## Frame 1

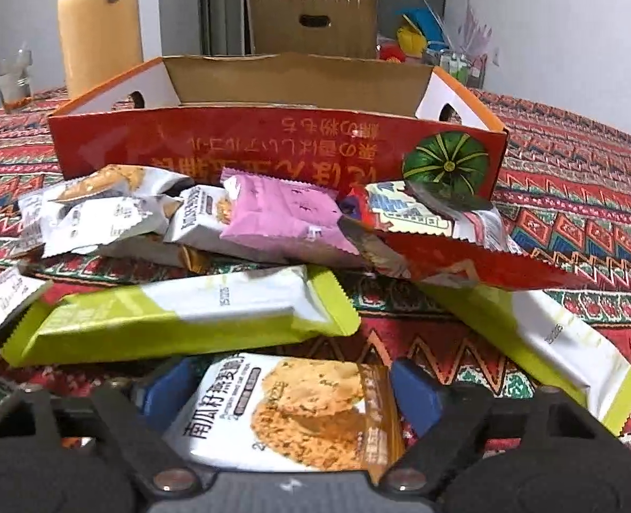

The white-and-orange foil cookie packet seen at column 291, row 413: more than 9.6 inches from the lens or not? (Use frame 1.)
Nope
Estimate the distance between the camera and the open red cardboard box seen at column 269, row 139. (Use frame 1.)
Looks like 9.3 inches.
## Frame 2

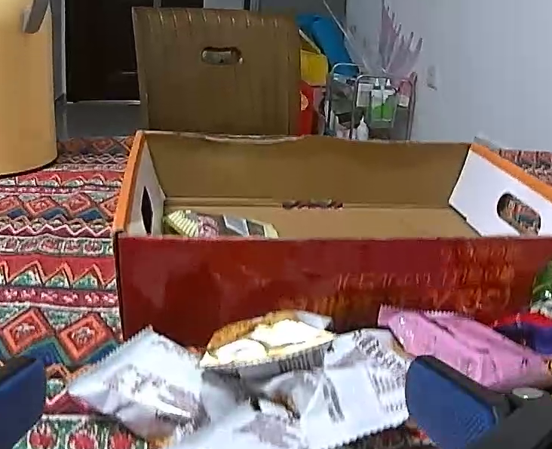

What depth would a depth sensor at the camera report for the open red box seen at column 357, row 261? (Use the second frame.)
I'd say 11.9 inches.
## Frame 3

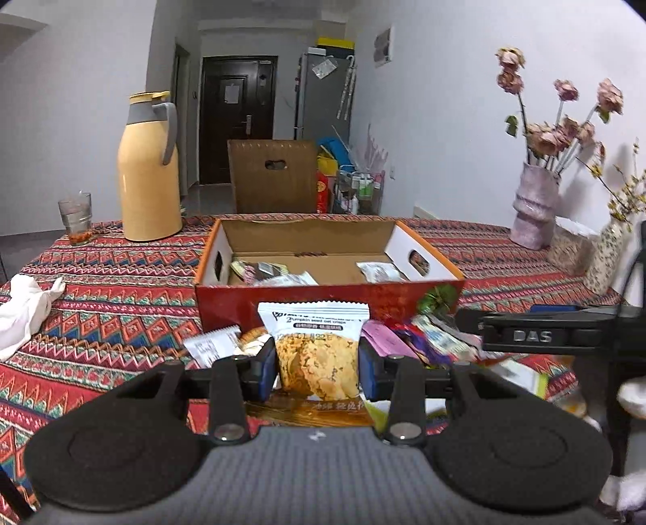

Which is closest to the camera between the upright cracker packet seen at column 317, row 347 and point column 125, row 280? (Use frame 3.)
The upright cracker packet seen at column 317, row 347, it seems.
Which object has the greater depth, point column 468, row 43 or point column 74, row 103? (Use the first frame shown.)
My answer is point column 468, row 43.
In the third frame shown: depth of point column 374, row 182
That's 83.1 inches.
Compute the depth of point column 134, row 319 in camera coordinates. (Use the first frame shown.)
It's roughly 5.9 inches from the lens.
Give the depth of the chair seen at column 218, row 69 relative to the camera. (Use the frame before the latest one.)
47.5 inches, roughly.
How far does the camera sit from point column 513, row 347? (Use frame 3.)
6.0 inches, roughly.
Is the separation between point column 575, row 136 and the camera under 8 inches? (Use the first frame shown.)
Nope
